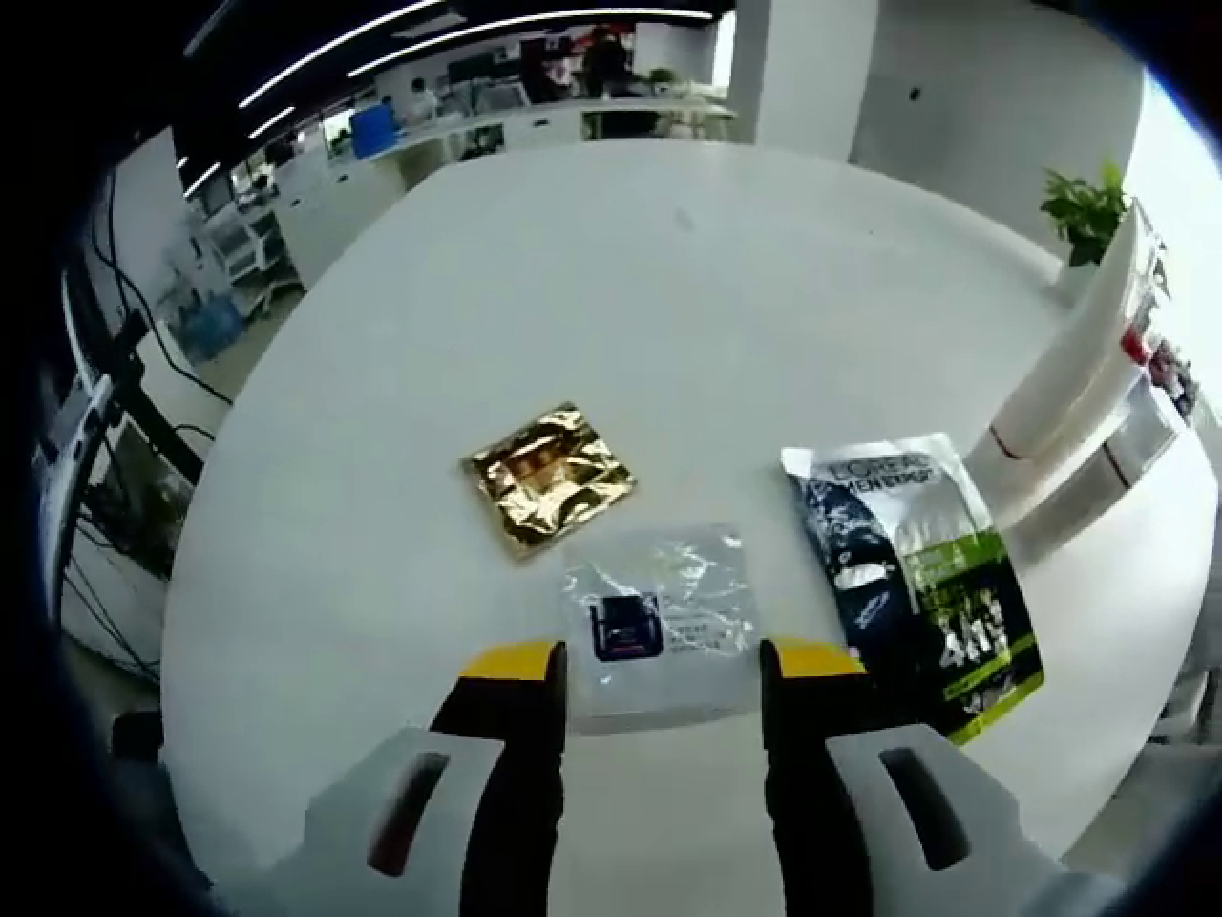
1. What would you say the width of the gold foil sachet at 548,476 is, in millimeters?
roughly 59 mm
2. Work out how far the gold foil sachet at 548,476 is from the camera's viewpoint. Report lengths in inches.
roughly 6.9 in
